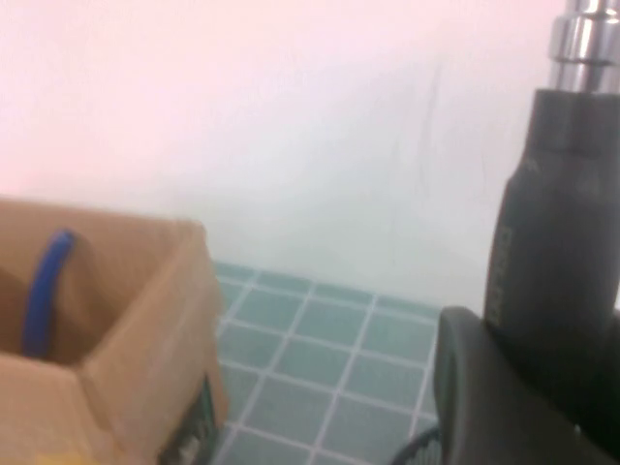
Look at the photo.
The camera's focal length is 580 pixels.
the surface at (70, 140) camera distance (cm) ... 58.4
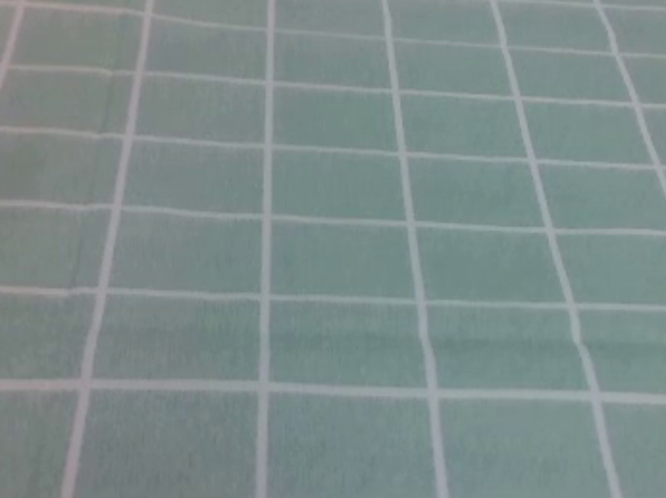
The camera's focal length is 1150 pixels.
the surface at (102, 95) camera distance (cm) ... 50.4
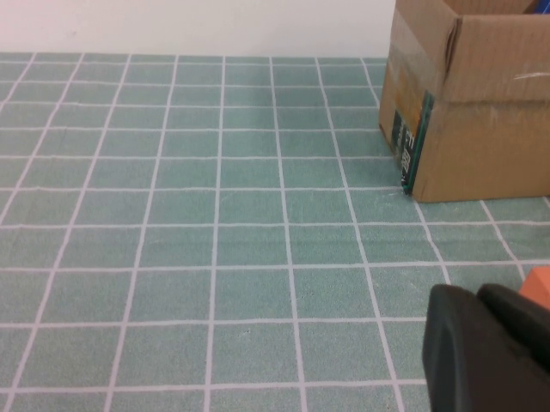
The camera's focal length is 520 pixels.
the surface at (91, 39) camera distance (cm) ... 55.8
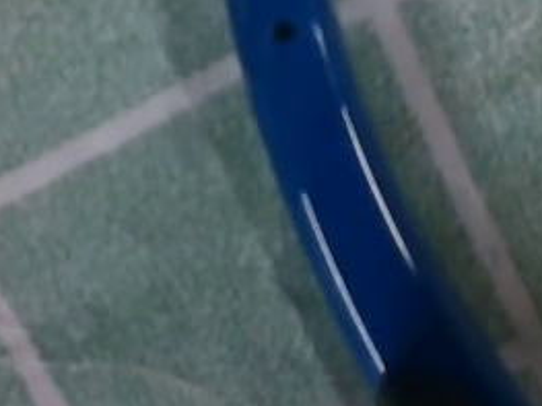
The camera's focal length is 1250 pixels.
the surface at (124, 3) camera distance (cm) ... 12.2
